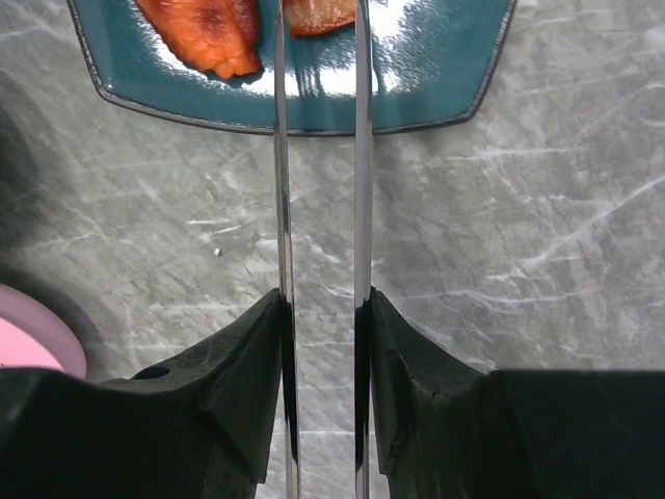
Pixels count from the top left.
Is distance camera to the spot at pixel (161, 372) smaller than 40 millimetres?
no
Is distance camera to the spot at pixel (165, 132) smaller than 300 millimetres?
yes
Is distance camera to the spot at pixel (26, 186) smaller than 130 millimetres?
no
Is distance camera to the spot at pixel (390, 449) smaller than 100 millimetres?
yes
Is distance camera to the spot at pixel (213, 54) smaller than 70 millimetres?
no
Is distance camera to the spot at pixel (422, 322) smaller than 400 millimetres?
yes
